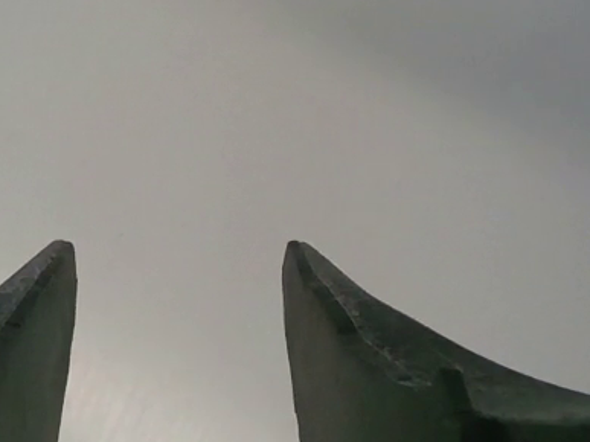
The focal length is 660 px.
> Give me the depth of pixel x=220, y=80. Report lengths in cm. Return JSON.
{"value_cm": 25.7}
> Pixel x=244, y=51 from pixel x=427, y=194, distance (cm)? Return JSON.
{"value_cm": 8.9}
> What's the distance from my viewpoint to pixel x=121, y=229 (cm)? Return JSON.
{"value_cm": 26.6}
